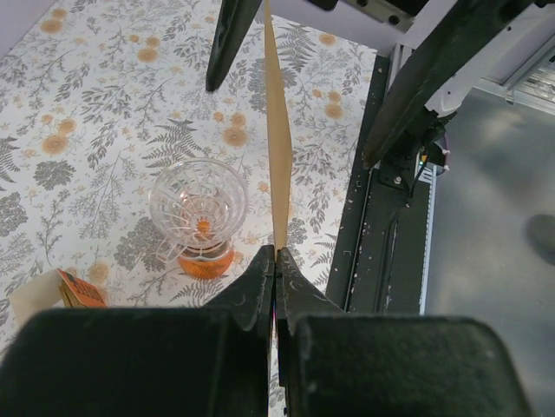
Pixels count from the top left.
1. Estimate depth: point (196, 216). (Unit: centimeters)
About 42.6 centimeters.
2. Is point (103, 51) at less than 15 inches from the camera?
No
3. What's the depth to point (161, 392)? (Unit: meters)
Depth: 0.029 meters.
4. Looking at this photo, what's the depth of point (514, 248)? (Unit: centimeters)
It's 64.7 centimeters away.
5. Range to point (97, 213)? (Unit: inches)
Estimated at 21.6 inches.
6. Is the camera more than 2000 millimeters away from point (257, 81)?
No
